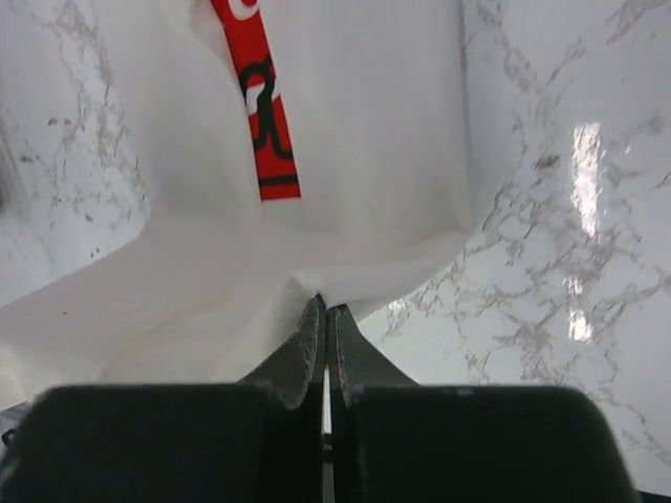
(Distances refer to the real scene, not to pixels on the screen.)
The spot at [273, 213] lies at a distance from the spot at [236, 194] of about 33 mm.
Taking depth into account, the spot at [592, 222] and the spot at [652, 485] are 188 mm apart.
The spot at [652, 485] is at a depth of 270 mm.
Relative to the camera, the spot at [536, 291] sits at a depth of 254 mm.
The distance between the lens and the spot at [236, 194] is 315 mm.
